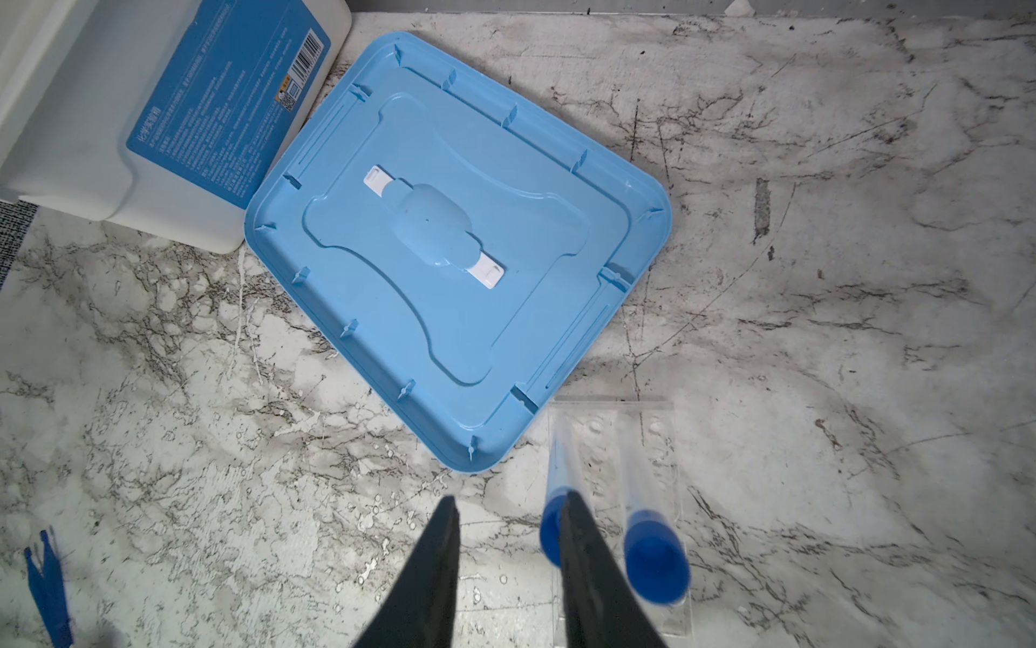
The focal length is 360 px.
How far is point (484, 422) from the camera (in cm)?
26.6
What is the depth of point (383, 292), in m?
0.309
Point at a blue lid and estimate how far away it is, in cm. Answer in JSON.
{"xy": [451, 228], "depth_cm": 30.4}
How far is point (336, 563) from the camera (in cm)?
27.9
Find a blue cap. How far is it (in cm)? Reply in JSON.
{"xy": [656, 561], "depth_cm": 9.0}
